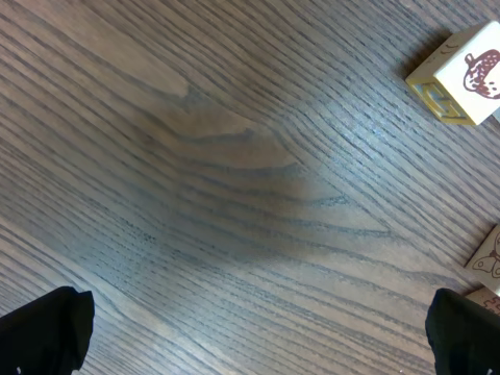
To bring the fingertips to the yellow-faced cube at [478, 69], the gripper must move 9.6 cm to the right, 5.6 cm up and 7.5 cm forward.
